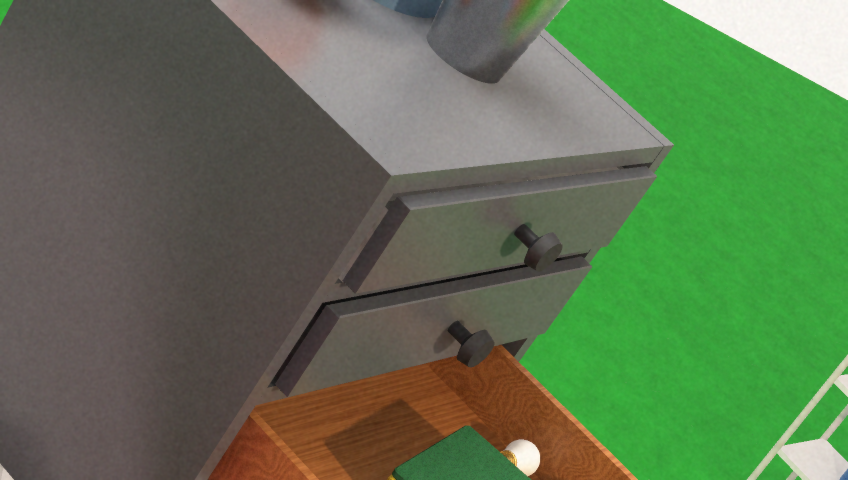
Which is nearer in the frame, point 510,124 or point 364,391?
point 510,124

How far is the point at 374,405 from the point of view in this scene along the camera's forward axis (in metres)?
1.467

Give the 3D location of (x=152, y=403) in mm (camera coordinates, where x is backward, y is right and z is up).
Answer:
(-1281, -170, -103)

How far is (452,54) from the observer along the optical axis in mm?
1347

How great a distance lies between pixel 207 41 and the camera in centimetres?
123.1

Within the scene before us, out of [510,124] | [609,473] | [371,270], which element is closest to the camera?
[371,270]

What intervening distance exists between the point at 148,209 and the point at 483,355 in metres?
0.248

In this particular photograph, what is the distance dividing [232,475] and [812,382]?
3386 mm

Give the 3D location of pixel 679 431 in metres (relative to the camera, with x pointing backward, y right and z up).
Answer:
(-3.976, 0.498, -0.373)

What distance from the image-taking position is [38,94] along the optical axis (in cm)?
131.2

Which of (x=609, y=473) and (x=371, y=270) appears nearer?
(x=371, y=270)

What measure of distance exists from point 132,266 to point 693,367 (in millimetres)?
3069

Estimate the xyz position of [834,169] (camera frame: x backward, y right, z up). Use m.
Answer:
(-5.832, 1.173, 0.202)

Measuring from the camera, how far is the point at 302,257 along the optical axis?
1.205 meters

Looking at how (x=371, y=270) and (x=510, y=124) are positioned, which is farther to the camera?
(x=510, y=124)

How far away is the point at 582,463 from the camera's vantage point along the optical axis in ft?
4.878

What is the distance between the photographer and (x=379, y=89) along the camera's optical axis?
1.256 m

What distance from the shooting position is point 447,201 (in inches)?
48.05

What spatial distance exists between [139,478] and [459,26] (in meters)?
0.358

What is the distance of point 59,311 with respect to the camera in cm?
131.8

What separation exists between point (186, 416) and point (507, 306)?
10.21 inches

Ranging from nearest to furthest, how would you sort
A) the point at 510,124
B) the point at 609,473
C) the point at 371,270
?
the point at 371,270
the point at 510,124
the point at 609,473

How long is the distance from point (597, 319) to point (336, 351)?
9.716ft
